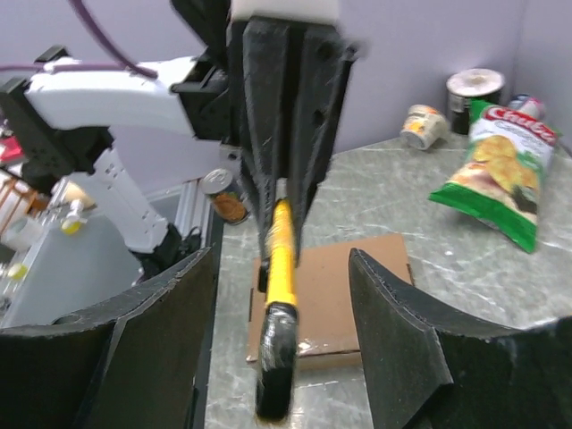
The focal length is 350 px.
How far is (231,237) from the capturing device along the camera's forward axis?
30.30 inches

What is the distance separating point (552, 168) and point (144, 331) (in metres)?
0.775

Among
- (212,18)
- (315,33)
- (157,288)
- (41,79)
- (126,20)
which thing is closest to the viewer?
(157,288)

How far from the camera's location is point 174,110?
12.88 inches

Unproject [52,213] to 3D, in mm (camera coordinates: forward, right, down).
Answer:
(1031, -712, 2)

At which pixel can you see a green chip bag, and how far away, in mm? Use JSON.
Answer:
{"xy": [505, 170], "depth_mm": 560}

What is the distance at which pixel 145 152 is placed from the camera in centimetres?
85.8

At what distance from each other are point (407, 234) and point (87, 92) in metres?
0.537

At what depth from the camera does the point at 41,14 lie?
2.042ft

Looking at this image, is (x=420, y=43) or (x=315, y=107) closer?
(x=315, y=107)

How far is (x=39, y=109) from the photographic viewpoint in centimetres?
37.1

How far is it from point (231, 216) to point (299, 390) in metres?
0.382

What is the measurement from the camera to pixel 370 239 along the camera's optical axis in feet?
1.930

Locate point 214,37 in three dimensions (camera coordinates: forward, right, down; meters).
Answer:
(0.260, -0.058, -0.131)

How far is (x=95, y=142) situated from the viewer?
1.483 ft

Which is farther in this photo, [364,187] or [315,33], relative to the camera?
[364,187]

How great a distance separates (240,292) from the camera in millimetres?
671

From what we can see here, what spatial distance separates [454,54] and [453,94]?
8.3 cm
